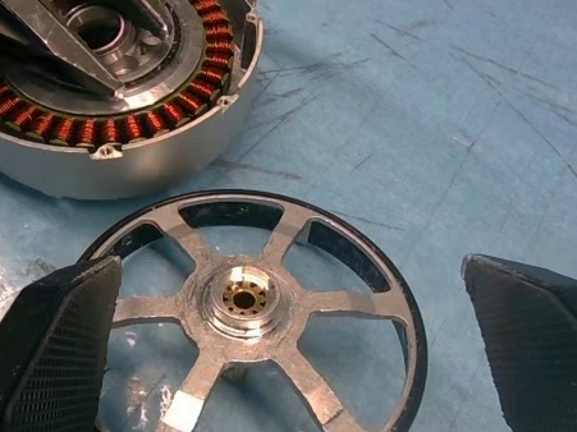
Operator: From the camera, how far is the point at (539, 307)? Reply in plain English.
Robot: From the viewpoint of this photo, the point at (539, 307) is 8.0 cm away.
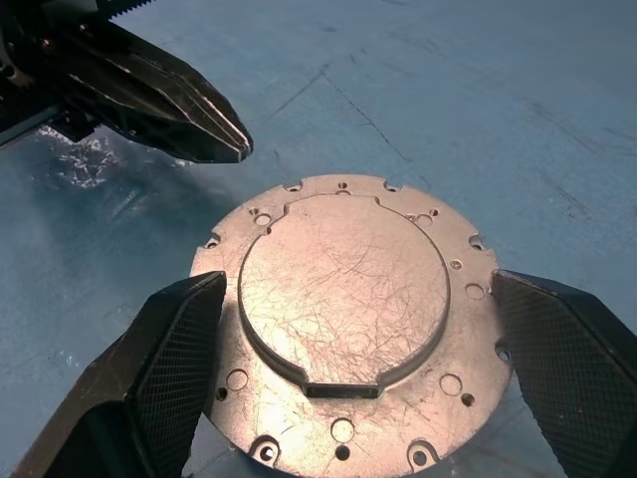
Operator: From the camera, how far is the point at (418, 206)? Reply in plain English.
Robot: From the viewpoint of this photo, the point at (418, 206) is 11.7 cm away.
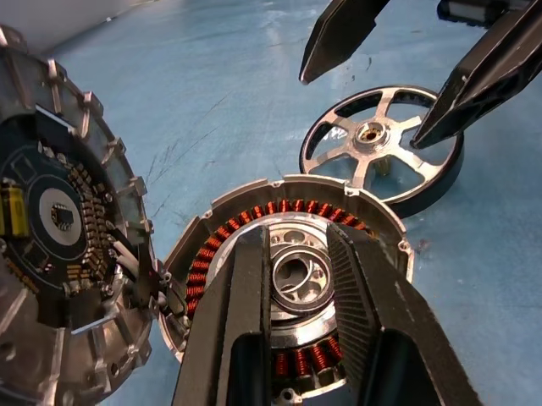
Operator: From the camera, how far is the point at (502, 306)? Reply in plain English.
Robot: From the viewpoint of this photo, the point at (502, 306) is 12.7 cm away.
